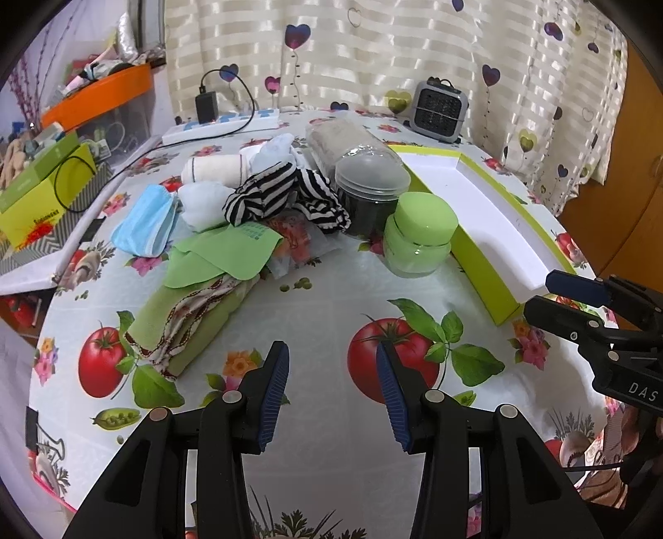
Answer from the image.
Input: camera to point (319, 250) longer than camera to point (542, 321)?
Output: yes
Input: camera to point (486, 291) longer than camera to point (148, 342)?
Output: yes
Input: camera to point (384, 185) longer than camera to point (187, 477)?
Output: yes
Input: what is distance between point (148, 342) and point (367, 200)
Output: 19.8 cm
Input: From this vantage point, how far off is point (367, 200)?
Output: 20.6 cm
